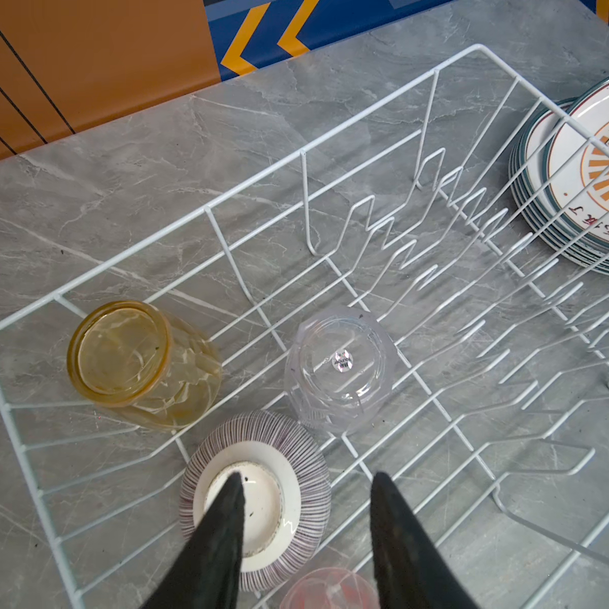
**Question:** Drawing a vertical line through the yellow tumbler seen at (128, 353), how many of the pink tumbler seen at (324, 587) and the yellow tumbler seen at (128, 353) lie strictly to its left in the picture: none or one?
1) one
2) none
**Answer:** 2) none

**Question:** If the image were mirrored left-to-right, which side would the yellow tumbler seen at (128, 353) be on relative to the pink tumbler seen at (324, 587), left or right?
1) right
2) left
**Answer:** 1) right

